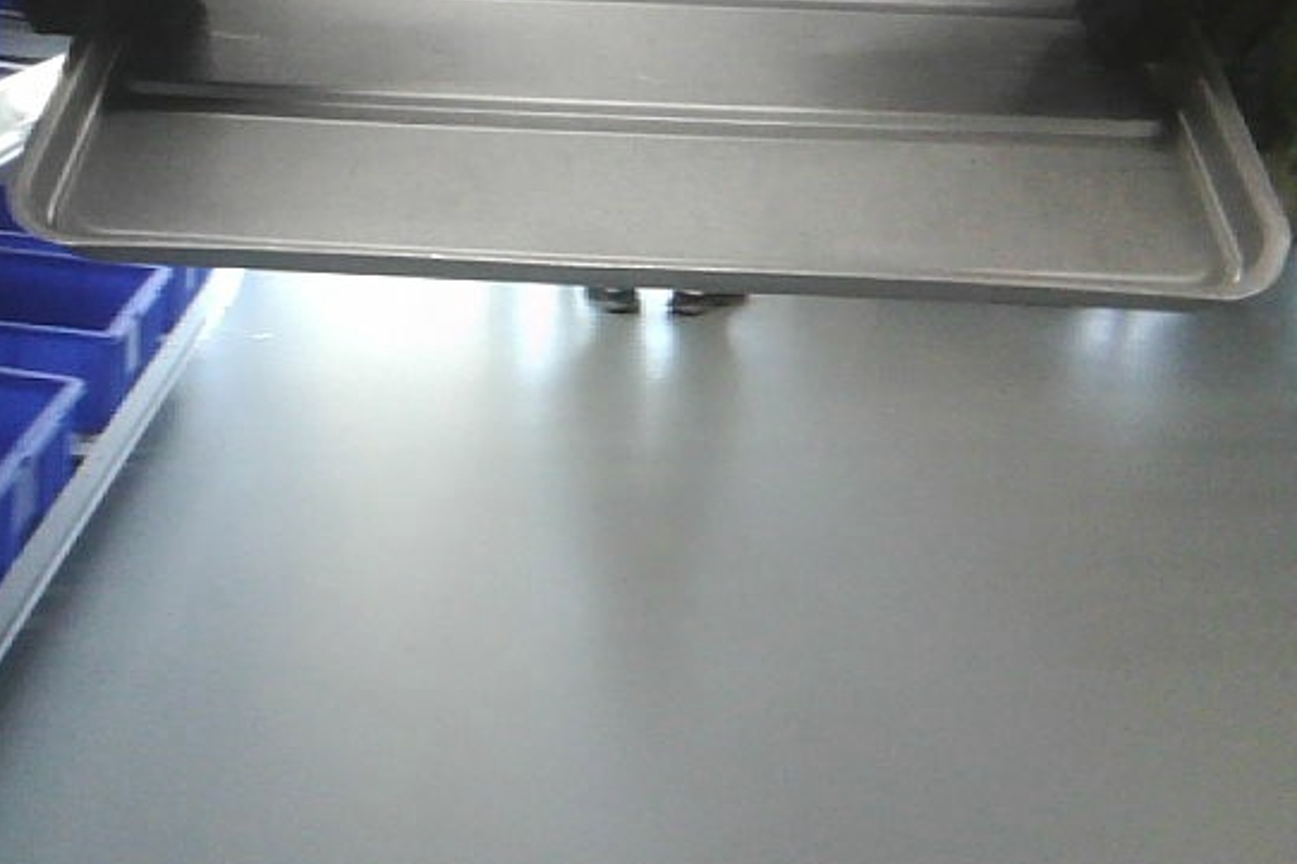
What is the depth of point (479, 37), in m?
0.27
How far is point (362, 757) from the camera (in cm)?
148.1
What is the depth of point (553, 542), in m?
1.97
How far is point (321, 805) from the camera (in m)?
1.40
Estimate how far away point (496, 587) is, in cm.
188.1
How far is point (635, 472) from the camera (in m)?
2.23
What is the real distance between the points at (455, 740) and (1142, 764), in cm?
83.7
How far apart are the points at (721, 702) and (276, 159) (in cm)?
140.0
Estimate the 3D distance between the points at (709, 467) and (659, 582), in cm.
39.0
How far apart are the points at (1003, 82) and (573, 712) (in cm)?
136.5
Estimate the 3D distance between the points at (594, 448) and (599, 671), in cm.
73.9
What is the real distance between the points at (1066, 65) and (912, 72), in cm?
3.4
